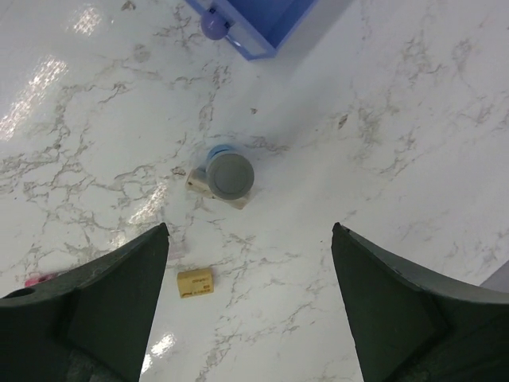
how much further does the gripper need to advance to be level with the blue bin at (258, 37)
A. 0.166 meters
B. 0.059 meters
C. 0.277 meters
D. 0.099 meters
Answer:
D. 0.099 meters
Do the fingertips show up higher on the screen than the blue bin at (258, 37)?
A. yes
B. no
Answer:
B. no
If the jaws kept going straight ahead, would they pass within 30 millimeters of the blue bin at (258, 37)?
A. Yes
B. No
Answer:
B. No
